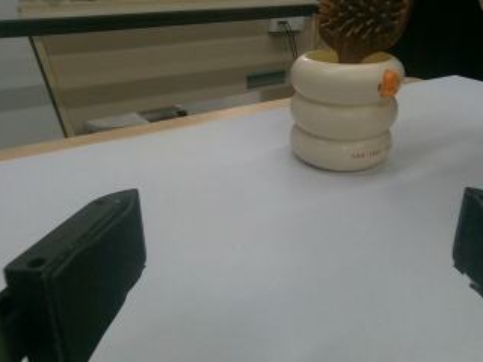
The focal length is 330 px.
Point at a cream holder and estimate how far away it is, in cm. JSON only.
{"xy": [343, 107], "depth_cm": 27.9}
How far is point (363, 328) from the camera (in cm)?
16.8
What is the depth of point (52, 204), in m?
0.270
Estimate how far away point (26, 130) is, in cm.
118.6
